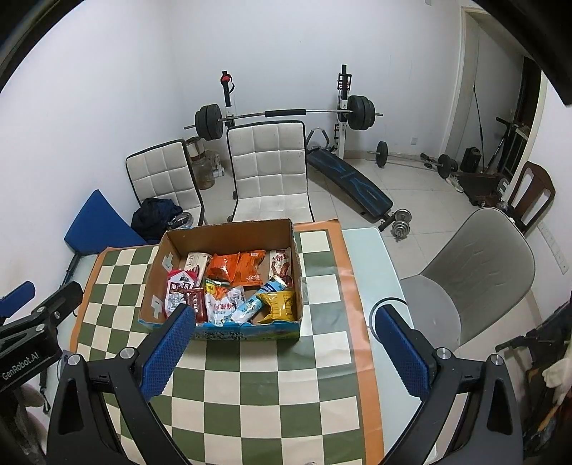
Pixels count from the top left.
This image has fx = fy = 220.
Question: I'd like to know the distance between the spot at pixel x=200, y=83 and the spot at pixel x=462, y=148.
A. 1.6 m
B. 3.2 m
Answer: B

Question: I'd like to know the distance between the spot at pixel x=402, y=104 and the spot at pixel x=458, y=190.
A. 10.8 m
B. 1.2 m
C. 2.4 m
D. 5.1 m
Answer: B

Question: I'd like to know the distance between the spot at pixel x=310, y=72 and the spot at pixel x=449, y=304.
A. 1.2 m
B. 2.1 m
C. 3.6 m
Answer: B

